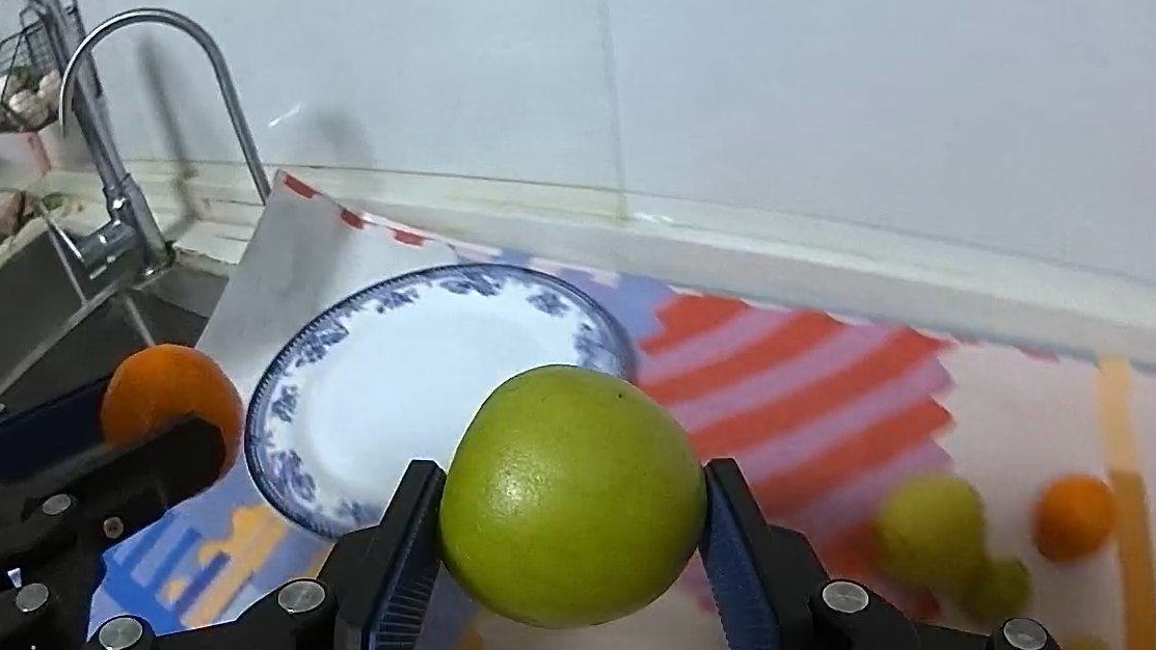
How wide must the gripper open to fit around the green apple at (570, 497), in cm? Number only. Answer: 4.2
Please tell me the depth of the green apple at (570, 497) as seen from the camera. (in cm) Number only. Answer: 9.0
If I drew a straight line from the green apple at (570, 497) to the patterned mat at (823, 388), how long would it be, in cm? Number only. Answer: 26.6
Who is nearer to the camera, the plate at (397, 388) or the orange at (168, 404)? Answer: orange
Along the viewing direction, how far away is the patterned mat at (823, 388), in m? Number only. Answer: 0.320
